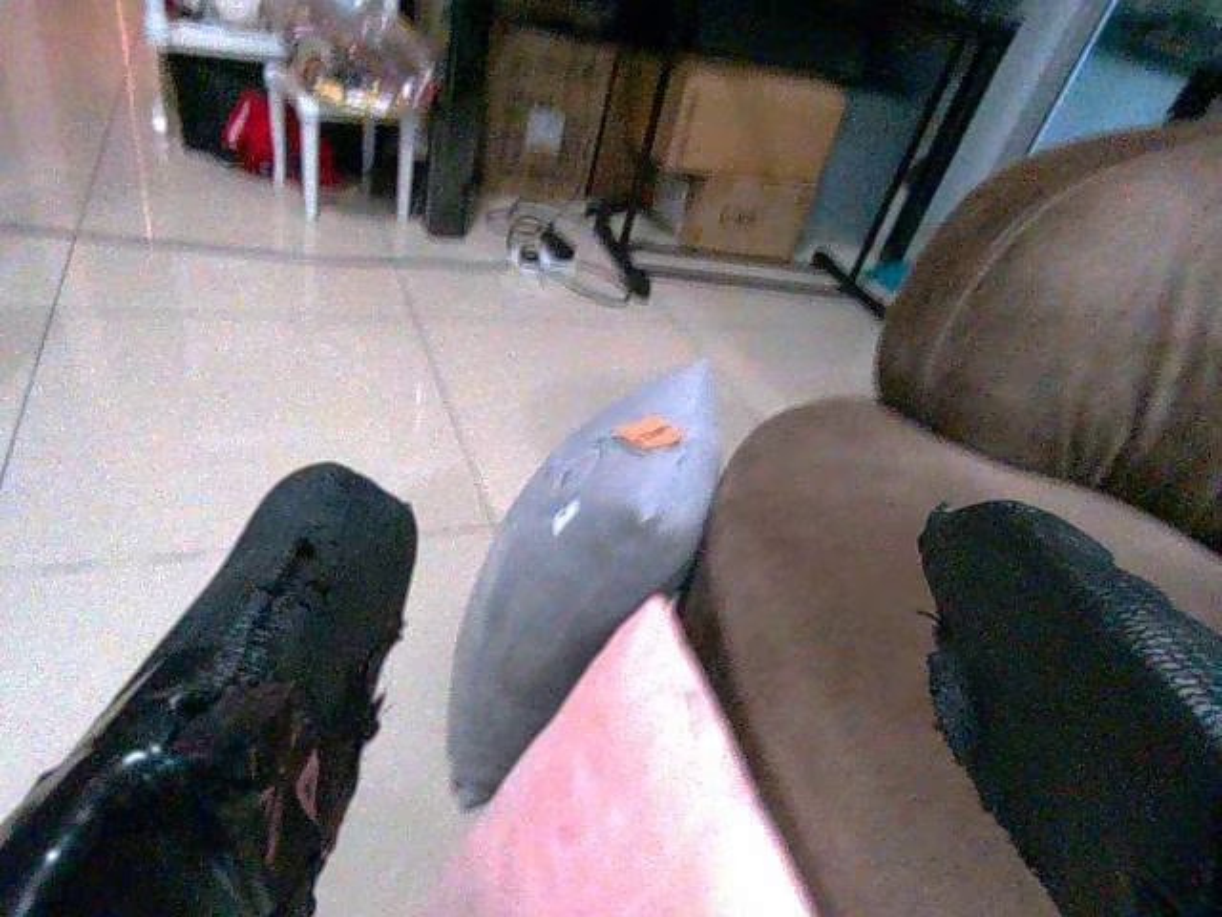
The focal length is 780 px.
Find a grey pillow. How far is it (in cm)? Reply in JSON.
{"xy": [573, 547], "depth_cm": 57.0}
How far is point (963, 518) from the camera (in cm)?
9.6
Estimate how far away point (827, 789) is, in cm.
40.0
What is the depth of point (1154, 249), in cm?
62.4
